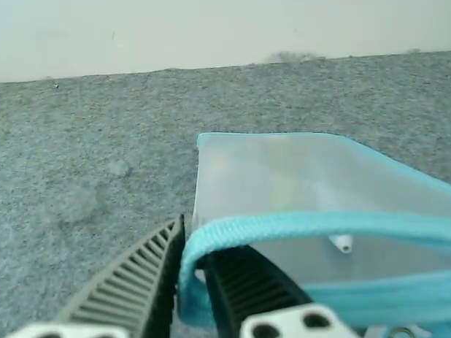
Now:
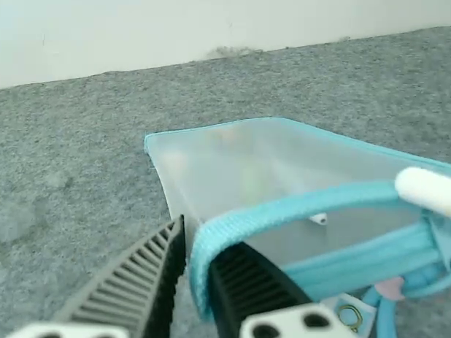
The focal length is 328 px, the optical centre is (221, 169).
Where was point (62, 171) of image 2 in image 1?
[123, 161]
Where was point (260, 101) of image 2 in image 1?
[321, 108]
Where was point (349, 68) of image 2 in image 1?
[418, 82]
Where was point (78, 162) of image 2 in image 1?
[138, 153]
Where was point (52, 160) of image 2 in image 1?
[113, 149]
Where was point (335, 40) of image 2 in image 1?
[403, 52]
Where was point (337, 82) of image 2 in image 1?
[404, 95]
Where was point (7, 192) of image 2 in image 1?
[71, 175]
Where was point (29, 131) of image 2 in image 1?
[93, 120]
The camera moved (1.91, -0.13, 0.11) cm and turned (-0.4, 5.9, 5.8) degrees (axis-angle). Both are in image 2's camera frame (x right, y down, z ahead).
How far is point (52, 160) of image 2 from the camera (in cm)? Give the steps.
Match in image 1: (113, 149)
Lens distortion: small
With the camera's turn undone = (113, 149) rotated by (0.4, -5.9, -5.8) degrees = (72, 159)
Disparity in x = 72 − 52 = 20 px
Pixels from centre = 72 − 221 = -149 px
Depth = (focal length × move right − pixels from centre × move ahead) / disparity = (328 × 1.91 − (-149) × 0.11) / 20 = (626.48 − (-16.39)) / 20 = 642.87 / 20 = 32.1 cm
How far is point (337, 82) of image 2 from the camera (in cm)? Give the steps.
Match in image 1: (404, 95)
Lens distortion: small
With the camera's turn undone = (404, 95) rotated by (0.4, -5.9, -5.8) degrees = (354, 81)
Disparity in x = 354 − 337 = 17 px
Pixels from centre = 354 − 221 = 133 px
Depth = (focal length × move right − pixels from centre × move ahead) / disparity = (328 × 1.91 − 133 × 0.11) / 17 = (626.48 − 14.63) / 17 = 611.85 / 17 = 36.0 cm
